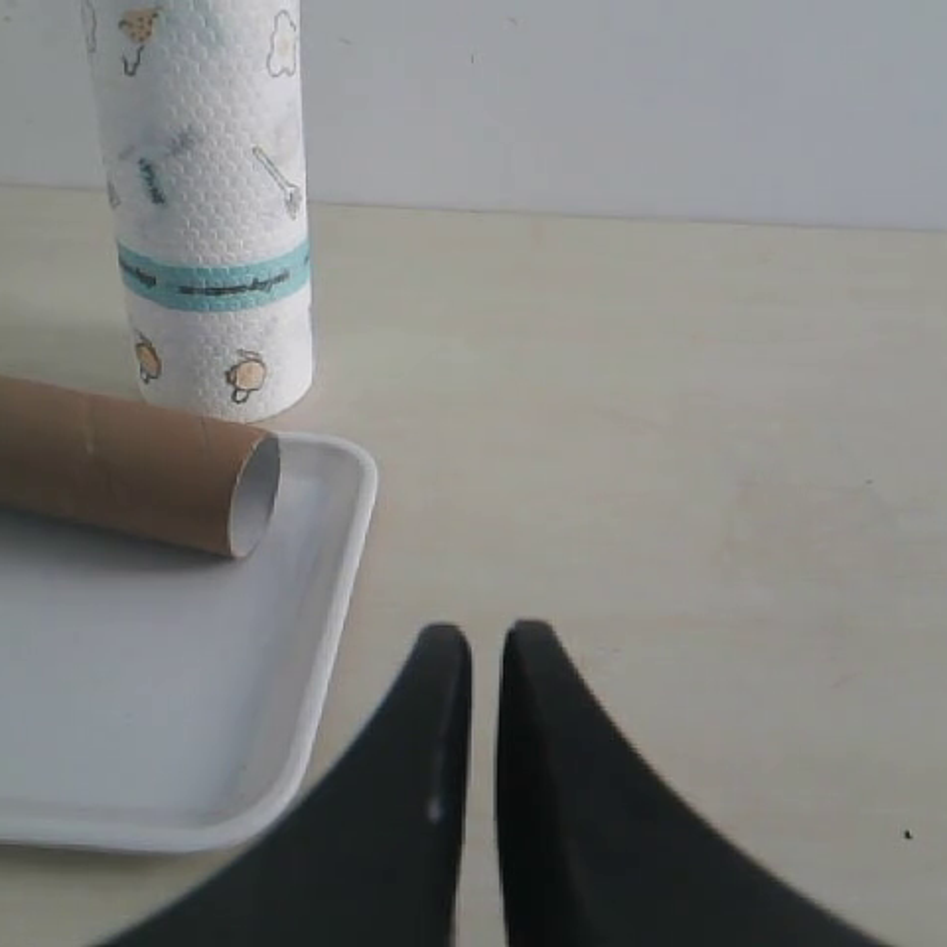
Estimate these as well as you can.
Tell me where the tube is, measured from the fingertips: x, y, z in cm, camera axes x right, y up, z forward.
[-15.6, 2.6, 23.7]
